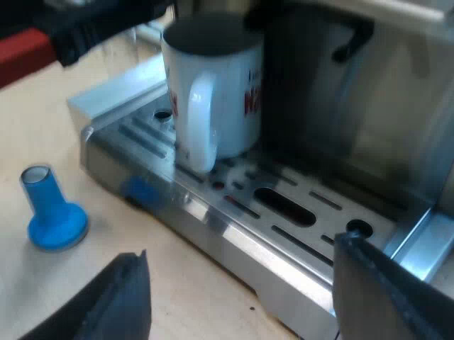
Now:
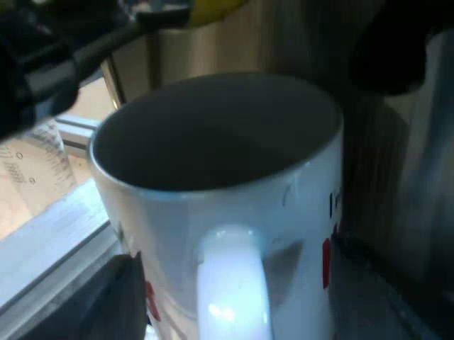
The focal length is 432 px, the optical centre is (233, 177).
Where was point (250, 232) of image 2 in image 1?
[210, 78]
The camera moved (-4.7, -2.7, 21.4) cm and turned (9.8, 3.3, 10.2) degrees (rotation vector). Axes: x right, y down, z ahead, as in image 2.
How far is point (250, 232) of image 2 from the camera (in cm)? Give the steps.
In image 1: (210, 78)
Lens distortion: small
With the camera's turn undone = (210, 78) rotated by (-9.8, -3.3, -10.2) degrees = (175, 161)
Shift in x = 175 - 250 = -75 px
Pixels from centre = 175 - 233 = -58 px
Depth = (focal length * move right - pixels from centre * move ahead) / shift = (432 * (-4.7) - (-58) * 21.4) / (-75) = (-2030.4 - (-1241.2)) / (-75) = -789.2 / (-75) = 10.5 cm
